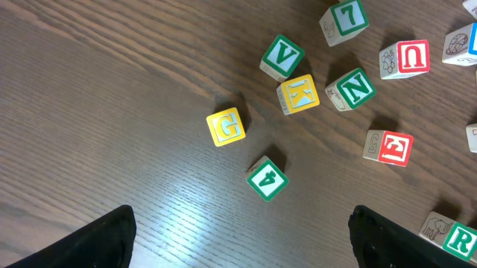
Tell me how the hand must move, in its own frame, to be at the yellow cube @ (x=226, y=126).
Move the gripper 1.3 centimeters to the left, 2.1 centimeters down and 13.6 centimeters forward.
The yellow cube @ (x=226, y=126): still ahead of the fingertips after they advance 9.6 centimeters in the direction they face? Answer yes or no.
Yes.
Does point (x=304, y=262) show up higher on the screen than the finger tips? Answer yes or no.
No.
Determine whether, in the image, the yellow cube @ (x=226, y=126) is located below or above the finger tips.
In the image, the yellow cube @ (x=226, y=126) is above the finger tips.
